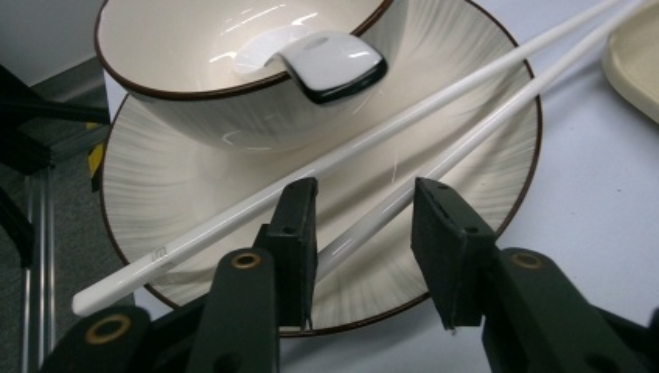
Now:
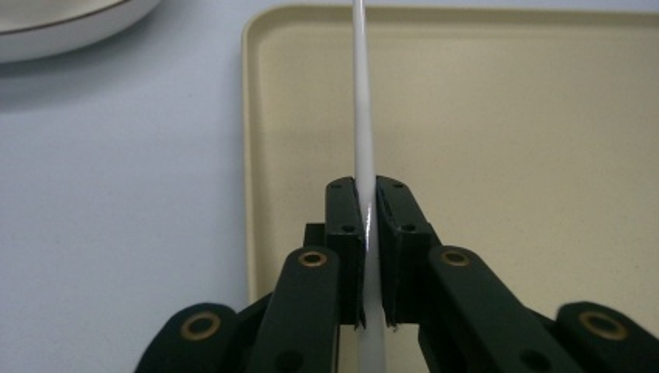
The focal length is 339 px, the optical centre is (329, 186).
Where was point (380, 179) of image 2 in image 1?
on the gripper
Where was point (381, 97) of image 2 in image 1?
out of view
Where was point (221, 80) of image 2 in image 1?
[624, 148]
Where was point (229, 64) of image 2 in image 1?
[607, 123]
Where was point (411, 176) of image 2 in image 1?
out of view
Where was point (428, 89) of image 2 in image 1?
out of view
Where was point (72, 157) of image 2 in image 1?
hidden
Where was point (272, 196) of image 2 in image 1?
out of view
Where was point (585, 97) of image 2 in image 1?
out of view
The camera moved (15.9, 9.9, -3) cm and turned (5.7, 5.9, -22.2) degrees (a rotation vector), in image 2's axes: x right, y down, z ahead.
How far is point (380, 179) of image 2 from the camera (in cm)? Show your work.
In image 1: it moves with the camera, so can't triangulate
Depth by eye ≈ 10.4 cm
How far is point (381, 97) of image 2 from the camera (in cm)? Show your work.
In image 1: out of view, so can't triangulate
Depth by eye ≈ 18.0 cm
